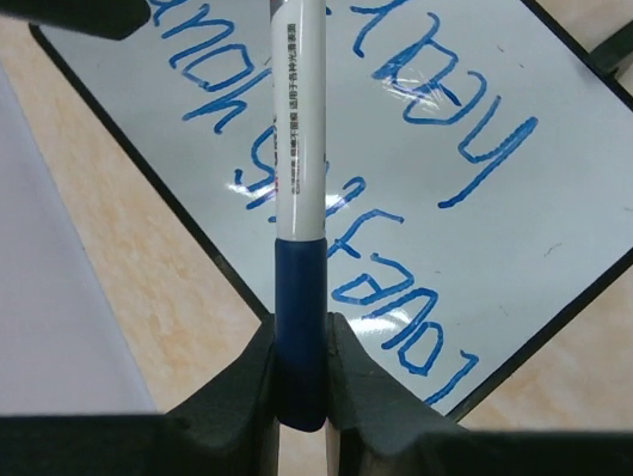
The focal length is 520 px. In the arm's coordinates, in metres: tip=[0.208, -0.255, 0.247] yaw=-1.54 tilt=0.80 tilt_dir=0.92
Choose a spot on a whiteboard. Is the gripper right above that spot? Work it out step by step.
Whiteboard: at (514, 181)
Where the gripper would land: (481, 216)
Gap right in the picture ≈ 0.007 m
Gap up in the picture ≈ 0.014 m
Picture right, in the arm's axes = (cos(yaw), sin(yaw)) = (cos(-1.54), sin(-1.54)) = (0.031, -1.000)
Picture up, in the arm's axes = (-sin(yaw), cos(yaw)) = (1.000, 0.031)
Move = gap right × picture right + gap up × picture up = 0.007 × (0.031, -1.000) + 0.014 × (1.000, 0.031) = (0.014, -0.007) m
Target = tip + move = (0.208, -0.255) + (0.014, -0.007) = (0.222, -0.262) m
Distance to move = √(0.014² + (-0.007)²) = 0.016 m
Lined up (within 0.02 m)? 0.016 < 0.02, so yes
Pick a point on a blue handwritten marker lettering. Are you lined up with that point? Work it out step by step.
Blue handwritten marker lettering: at (380, 294)
Where the gripper would land: (481, 216)
Gap right in the picture ≈ -0.026 m
Gap up in the picture ≈ -0.033 m
Picture right, in the arm's axes = (cos(yaw), sin(yaw)) = (cos(-1.54), sin(-1.54)) = (0.031, -1.000)
Picture up, in the arm's axes = (-sin(yaw), cos(yaw)) = (1.000, 0.031)
Move = gap right × picture right + gap up × picture up = -0.026 × (0.031, -1.000) + (-0.033) × (1.000, 0.031) = (-0.034, 0.025) m
Target = tip + move = (0.208, -0.255) + (-0.034, 0.025) = (0.174, -0.230) m
Distance to move = √((-0.034)² + 0.025²) = 0.042 m
Lined up (within 0.02 m)? 0.042 ≥ 0.02, so no
